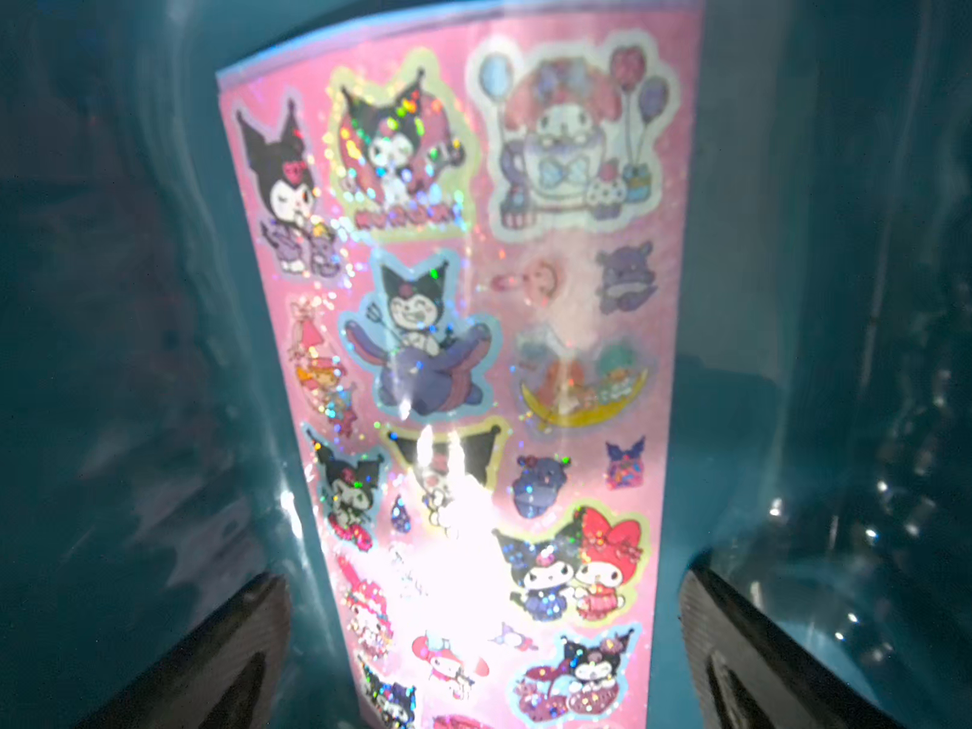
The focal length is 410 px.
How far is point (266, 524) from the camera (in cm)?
11.6
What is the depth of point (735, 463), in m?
0.086
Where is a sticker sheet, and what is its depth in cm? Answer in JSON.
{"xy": [459, 147], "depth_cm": 6.5}
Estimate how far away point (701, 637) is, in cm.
9.2
